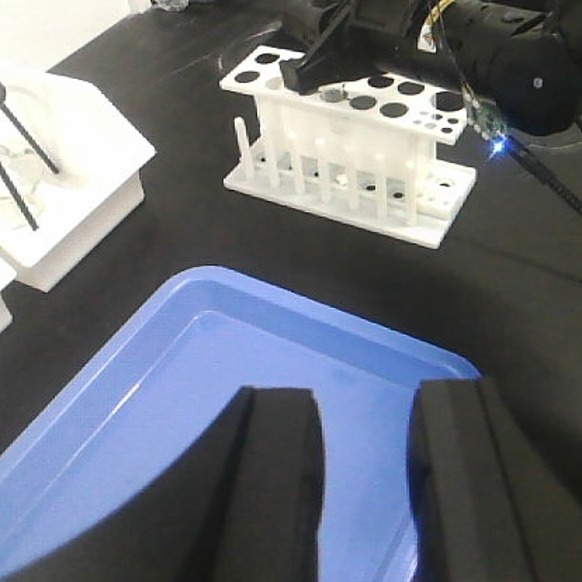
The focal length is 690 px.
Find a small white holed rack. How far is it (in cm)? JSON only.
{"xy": [343, 152], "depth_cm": 58.1}
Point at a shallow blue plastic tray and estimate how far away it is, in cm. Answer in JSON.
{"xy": [215, 332], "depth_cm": 53.0}
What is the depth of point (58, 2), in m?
0.824
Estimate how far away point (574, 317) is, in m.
0.524
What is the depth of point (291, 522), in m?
0.082
